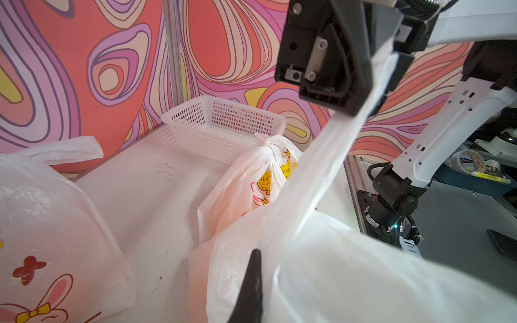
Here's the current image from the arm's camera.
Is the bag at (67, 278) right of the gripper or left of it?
left
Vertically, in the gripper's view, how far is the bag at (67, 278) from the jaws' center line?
down: 13.6 centimeters
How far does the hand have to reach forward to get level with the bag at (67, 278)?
7.4 centimeters
